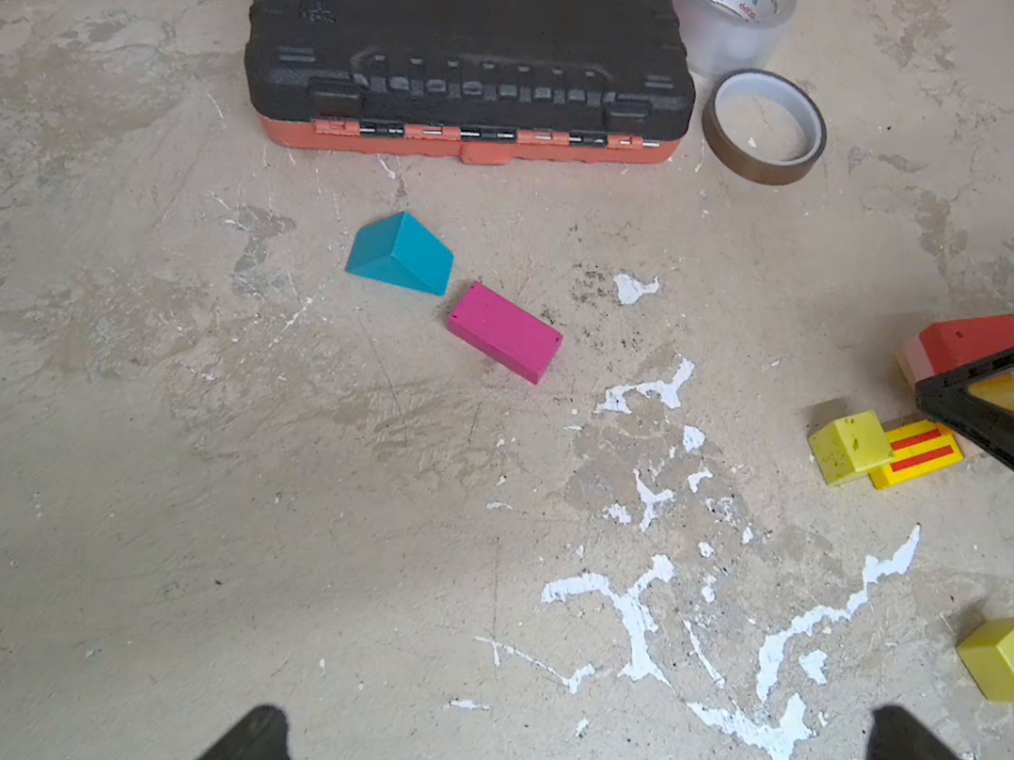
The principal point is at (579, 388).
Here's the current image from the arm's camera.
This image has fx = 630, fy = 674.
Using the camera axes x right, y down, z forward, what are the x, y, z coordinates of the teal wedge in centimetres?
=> (-9.8, -6.9, 35.1)
